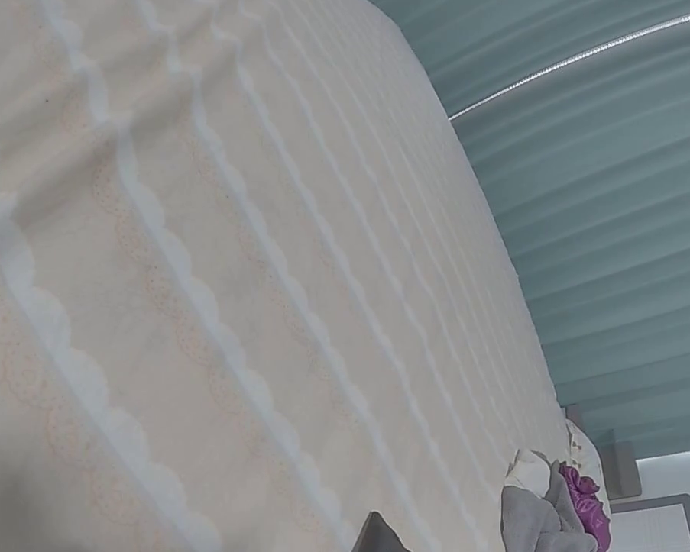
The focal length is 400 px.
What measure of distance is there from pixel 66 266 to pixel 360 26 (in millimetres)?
825

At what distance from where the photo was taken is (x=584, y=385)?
1.558m

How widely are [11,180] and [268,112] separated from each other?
8.92 inches

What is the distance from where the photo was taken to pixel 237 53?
322mm

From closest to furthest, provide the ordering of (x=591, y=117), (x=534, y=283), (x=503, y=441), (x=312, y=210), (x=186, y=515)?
1. (x=186, y=515)
2. (x=312, y=210)
3. (x=503, y=441)
4. (x=591, y=117)
5. (x=534, y=283)

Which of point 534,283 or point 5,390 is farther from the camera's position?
point 534,283

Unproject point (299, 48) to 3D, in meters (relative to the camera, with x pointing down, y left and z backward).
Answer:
(-0.266, 0.047, -0.446)

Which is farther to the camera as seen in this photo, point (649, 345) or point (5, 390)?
point (649, 345)

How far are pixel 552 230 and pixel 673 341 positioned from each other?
67.3 centimetres

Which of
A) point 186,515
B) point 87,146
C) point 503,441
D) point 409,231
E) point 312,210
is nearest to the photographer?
point 186,515

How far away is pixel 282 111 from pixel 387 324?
212mm

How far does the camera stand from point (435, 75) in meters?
1.496

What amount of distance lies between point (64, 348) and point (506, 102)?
1.619 meters

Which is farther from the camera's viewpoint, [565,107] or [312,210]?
[565,107]

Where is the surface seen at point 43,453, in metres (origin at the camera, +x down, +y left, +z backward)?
(0.057, 0.108, -0.108)

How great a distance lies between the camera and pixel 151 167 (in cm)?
20.7

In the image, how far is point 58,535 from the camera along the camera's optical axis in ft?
0.318

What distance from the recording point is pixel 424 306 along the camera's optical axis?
449mm

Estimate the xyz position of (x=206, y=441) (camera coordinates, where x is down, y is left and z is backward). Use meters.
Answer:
(0.076, 0.065, -0.167)

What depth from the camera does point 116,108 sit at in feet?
0.654

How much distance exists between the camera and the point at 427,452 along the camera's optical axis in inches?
13.37

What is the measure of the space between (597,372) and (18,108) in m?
1.902

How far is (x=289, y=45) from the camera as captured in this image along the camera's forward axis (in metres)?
0.423
